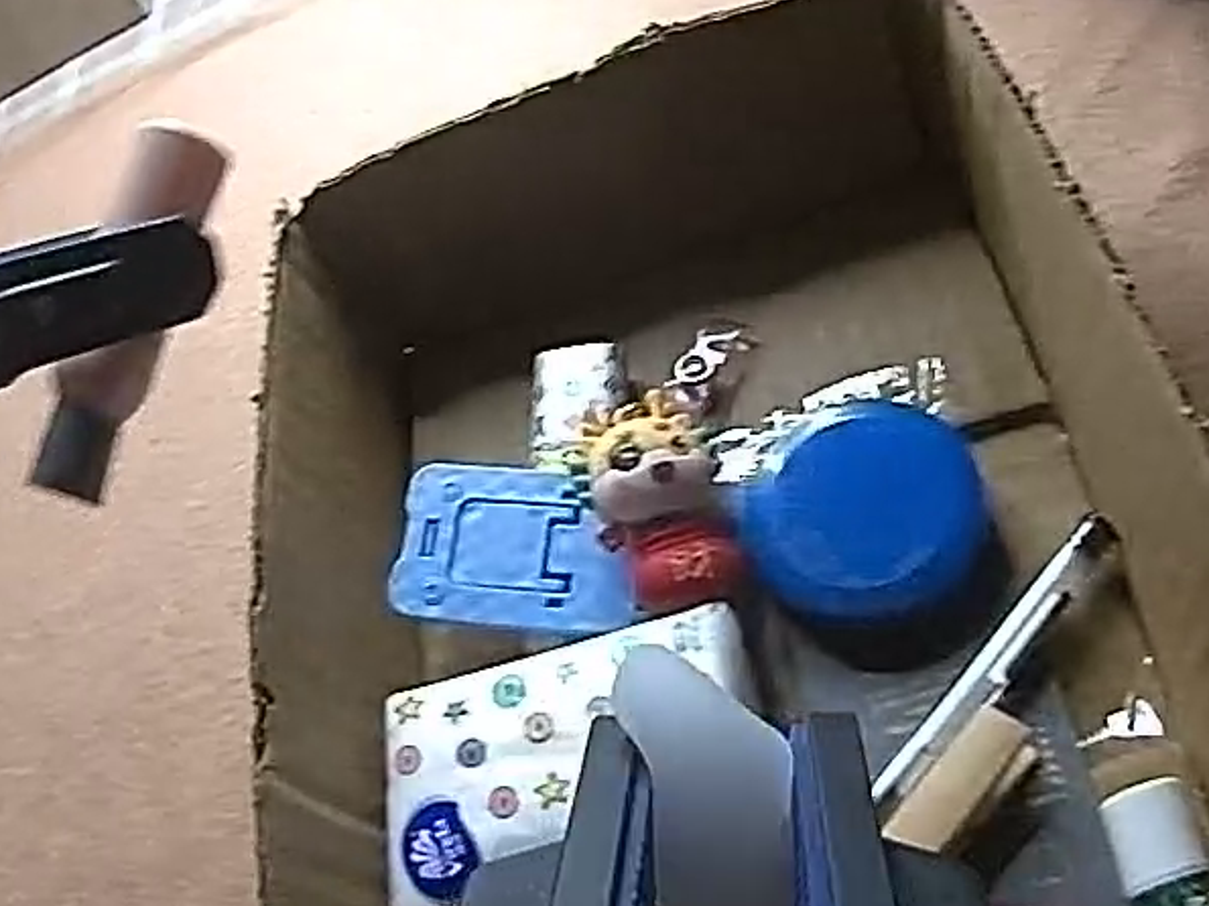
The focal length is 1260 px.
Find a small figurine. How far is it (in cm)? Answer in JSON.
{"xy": [651, 474], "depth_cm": 25.2}
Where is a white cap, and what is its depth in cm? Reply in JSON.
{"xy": [1159, 831], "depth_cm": 20.0}
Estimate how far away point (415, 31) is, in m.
0.436
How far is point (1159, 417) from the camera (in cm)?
20.7
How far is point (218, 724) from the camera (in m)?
0.298
